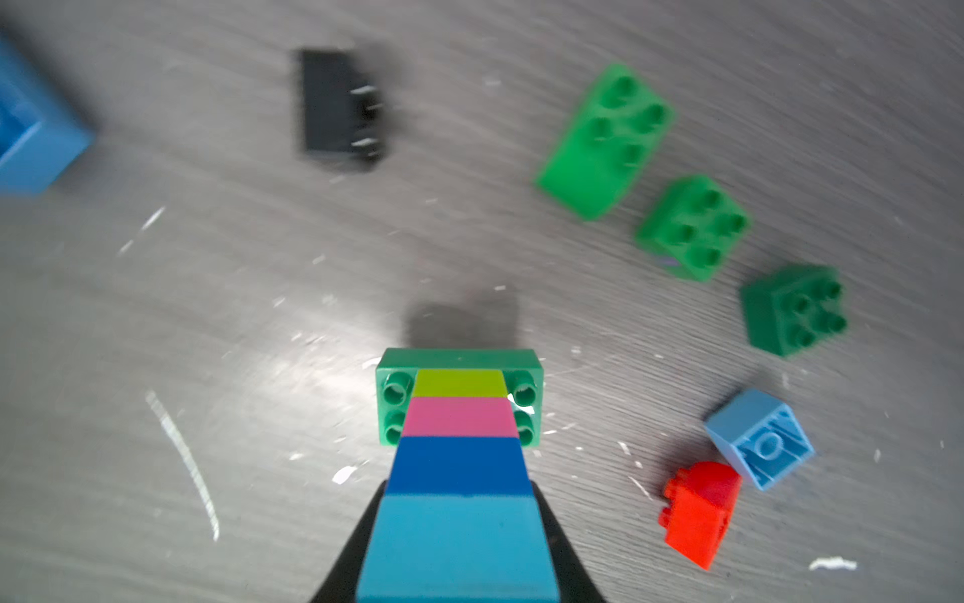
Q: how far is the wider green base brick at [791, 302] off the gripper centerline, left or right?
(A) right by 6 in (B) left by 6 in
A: A
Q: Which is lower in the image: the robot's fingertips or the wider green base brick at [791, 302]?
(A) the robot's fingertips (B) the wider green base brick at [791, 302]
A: A
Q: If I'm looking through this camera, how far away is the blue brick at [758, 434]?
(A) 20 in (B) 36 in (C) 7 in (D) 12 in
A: C
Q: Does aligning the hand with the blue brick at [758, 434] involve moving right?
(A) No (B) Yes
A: B
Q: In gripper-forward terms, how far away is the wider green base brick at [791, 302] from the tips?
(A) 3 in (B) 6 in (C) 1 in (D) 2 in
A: A
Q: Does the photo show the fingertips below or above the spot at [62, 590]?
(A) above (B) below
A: A
